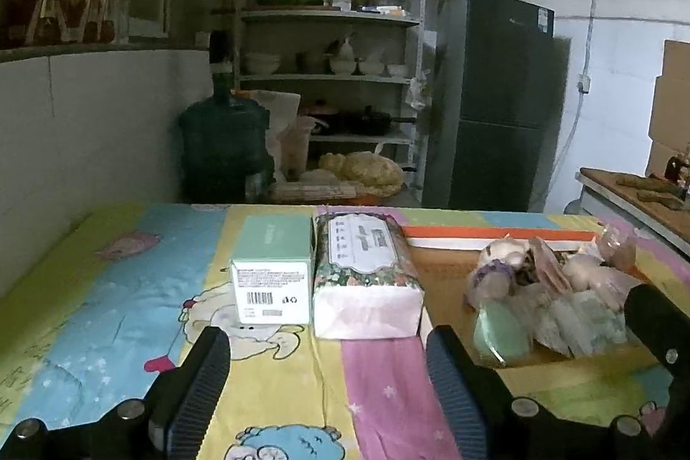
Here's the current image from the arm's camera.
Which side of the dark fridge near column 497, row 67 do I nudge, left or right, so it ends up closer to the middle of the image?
right
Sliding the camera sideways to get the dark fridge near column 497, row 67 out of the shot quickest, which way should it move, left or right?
left
